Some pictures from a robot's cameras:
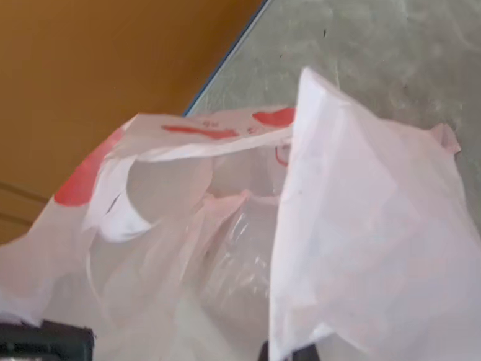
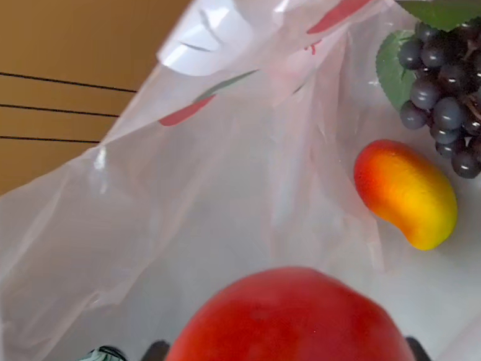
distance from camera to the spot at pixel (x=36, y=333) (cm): 21.2
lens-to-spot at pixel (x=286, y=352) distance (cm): 6.6
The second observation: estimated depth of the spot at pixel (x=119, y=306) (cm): 23.6
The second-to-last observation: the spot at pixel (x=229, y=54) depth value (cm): 65.4
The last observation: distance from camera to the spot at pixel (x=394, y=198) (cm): 26.0
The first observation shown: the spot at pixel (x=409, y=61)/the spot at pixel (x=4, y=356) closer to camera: spot at pixel (x=4, y=356)
